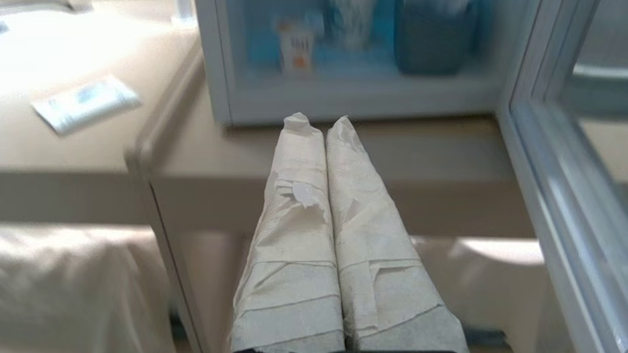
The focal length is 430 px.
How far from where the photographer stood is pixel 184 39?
78.8 centimetres

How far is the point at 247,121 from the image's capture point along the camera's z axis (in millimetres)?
527

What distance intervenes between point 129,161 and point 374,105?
0.292m

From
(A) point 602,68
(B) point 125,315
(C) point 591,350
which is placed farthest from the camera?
(B) point 125,315

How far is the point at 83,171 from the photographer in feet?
1.576

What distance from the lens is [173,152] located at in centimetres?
50.6

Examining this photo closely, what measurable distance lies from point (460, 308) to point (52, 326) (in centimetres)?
76.3

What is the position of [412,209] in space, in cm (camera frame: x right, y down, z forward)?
(11.0, 3.7, 50.4)

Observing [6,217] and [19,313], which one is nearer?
[6,217]

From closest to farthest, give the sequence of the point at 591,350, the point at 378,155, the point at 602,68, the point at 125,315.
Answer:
1. the point at 591,350
2. the point at 602,68
3. the point at 378,155
4. the point at 125,315

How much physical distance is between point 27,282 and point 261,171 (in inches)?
23.79

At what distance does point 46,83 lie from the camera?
2.140ft

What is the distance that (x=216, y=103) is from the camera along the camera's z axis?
50.6cm

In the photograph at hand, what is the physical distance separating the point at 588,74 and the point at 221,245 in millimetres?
619

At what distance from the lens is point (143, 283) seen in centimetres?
77.2

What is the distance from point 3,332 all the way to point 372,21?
2.934ft

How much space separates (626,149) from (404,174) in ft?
0.640

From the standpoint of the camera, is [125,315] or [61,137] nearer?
[61,137]

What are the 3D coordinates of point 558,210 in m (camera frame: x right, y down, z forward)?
(0.191, 0.026, 0.353)

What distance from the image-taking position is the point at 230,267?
883 millimetres

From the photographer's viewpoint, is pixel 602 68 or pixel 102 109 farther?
pixel 102 109

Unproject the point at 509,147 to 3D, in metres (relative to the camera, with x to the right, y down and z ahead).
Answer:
(0.202, -0.030, 0.465)

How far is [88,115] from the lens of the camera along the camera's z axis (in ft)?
1.838
